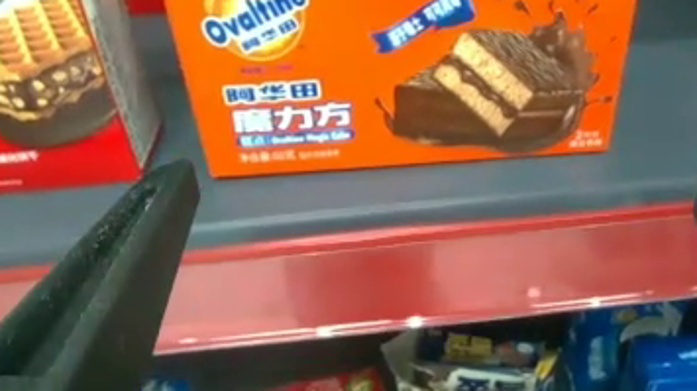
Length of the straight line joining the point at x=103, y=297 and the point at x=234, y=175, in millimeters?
Roughly 201 millimeters.
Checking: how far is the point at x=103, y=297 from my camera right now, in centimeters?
Roughly 9.2 centimeters.
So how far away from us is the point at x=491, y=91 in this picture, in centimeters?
Roughly 25.9 centimeters.
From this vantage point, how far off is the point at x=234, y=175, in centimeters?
Roughly 29.1 centimeters.
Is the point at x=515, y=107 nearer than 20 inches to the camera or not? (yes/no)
Yes.
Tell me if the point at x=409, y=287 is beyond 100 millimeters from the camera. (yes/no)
Yes.
